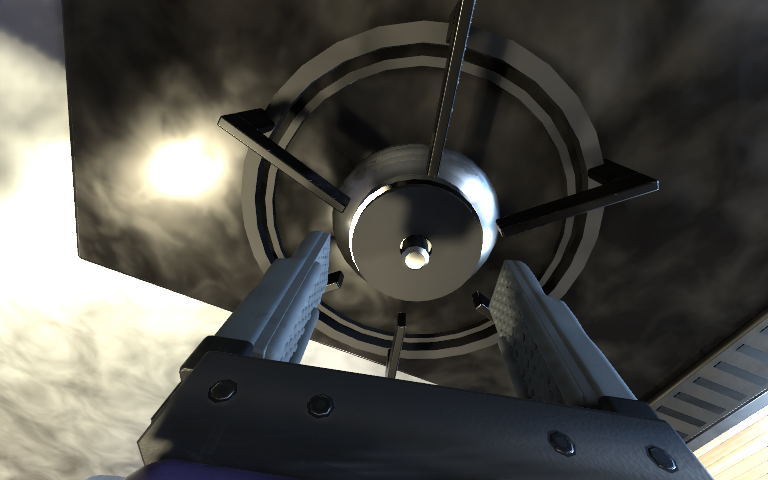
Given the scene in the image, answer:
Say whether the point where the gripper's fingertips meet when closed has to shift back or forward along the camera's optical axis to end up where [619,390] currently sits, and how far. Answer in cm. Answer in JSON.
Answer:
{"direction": "back", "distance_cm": 7.1}

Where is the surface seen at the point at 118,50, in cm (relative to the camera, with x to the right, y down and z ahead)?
(-13.3, -9.5, 15.8)

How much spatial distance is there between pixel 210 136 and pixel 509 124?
0.524ft

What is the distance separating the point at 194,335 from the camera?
26.2 centimetres

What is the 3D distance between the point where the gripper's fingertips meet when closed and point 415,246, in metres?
0.01

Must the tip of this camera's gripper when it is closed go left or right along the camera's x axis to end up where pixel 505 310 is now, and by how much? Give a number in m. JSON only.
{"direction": "right", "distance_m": 0.038}

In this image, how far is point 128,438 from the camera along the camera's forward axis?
34.1 centimetres

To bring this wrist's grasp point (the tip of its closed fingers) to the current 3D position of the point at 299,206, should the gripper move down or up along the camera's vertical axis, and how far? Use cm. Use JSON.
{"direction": "up", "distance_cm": 3.5}

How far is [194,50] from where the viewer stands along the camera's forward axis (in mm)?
156

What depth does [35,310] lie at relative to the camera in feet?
0.86

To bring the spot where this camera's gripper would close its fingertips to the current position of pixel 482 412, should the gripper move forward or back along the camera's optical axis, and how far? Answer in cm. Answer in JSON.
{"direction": "back", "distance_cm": 9.3}

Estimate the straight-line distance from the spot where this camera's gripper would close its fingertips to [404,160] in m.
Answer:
0.06

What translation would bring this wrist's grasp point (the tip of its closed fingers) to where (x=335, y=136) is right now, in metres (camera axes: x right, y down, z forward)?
(-0.040, -0.070, 0.017)

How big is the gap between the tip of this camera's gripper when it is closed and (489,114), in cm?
8.8

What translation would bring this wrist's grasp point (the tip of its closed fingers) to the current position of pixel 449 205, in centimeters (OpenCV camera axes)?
(1.8, -3.2, 0.2)

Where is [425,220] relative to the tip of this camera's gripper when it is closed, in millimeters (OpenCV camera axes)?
(7, -25, 6)

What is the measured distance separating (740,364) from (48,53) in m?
0.46

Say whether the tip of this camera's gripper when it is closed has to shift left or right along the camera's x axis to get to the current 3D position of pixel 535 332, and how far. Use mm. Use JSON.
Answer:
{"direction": "right", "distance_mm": 36}

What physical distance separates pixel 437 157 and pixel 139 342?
0.30m

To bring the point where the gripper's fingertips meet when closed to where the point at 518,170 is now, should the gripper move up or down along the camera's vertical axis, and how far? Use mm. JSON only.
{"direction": "up", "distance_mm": 52}
